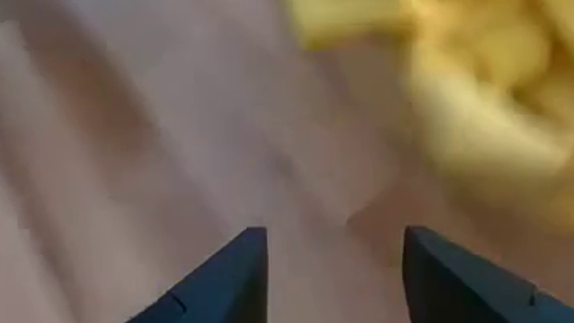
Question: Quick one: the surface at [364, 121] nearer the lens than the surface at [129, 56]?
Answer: Yes

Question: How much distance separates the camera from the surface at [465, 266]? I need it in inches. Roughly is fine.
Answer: About 3 inches

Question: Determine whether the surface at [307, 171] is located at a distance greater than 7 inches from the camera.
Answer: Yes

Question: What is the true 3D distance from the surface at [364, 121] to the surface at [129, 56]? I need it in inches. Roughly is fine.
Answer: About 6 inches

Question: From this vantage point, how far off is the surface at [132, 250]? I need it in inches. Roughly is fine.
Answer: About 10 inches

